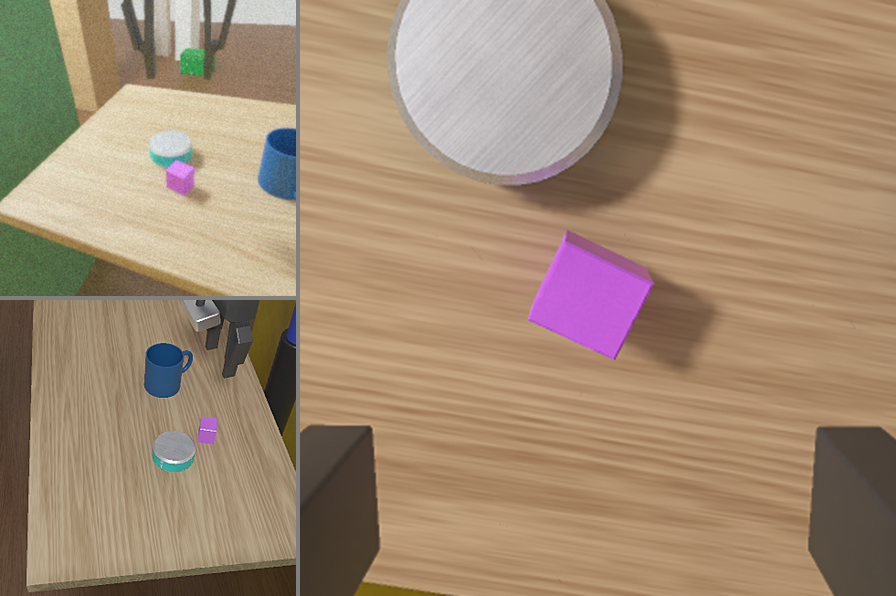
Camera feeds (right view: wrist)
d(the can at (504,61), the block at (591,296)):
3.5 inches
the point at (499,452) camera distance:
12.9 inches
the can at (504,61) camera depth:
10.3 inches
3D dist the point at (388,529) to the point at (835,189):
9.9 inches
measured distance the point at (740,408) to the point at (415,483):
6.0 inches
